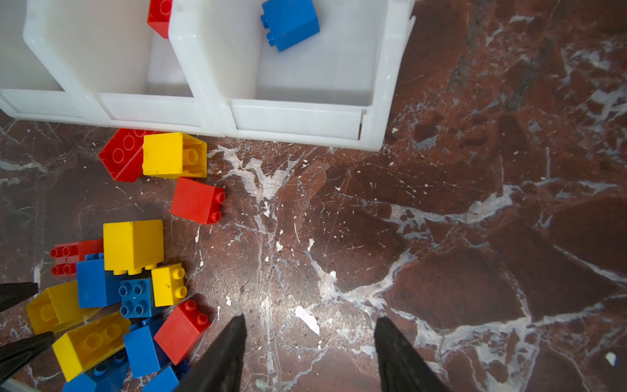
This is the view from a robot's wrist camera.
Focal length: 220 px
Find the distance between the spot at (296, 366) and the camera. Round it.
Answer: 0.19m
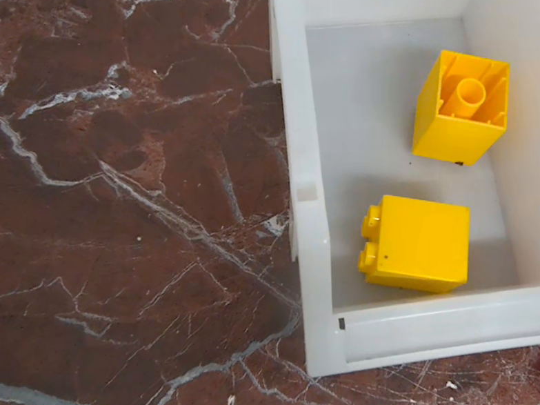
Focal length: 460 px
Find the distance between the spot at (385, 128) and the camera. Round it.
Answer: 0.24m
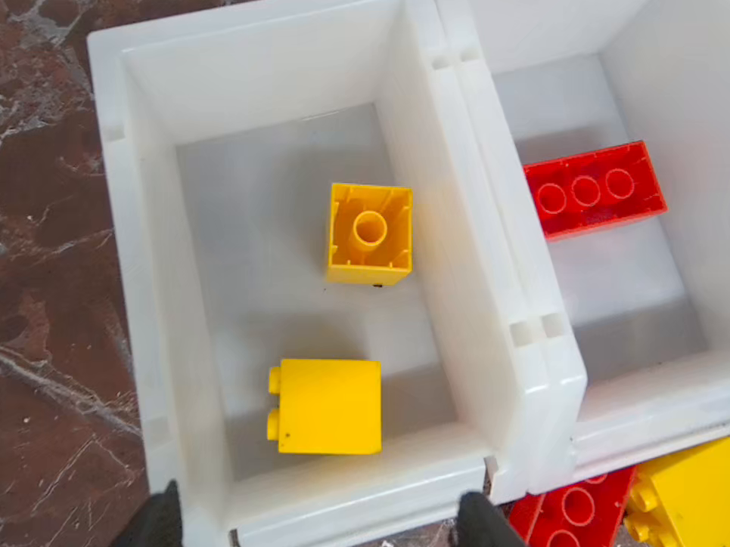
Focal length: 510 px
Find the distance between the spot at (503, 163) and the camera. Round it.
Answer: 0.17m
